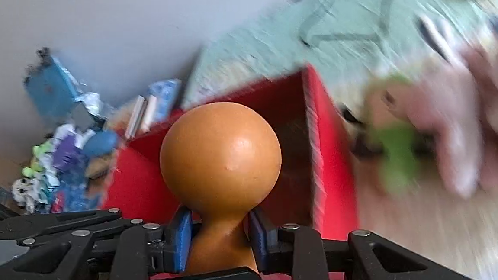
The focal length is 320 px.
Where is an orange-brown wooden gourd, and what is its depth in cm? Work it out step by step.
Pixel: (221, 152)
Opposite edges: (217, 102), (227, 268)
Apparent size = √((227 - 217)² + (268 - 102)²) = 166 px
Physical size ≈ 6.9 cm
Distance = focal length · physical size / apparent size = 320 · 6.9 / 166 = 13.3 cm
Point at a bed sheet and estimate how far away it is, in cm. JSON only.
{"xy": [473, 228], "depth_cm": 22.6}
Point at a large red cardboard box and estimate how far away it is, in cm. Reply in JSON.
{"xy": [298, 101], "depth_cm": 35.1}
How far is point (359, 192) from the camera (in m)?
0.333
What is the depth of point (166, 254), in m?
0.098
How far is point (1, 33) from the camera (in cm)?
88.4
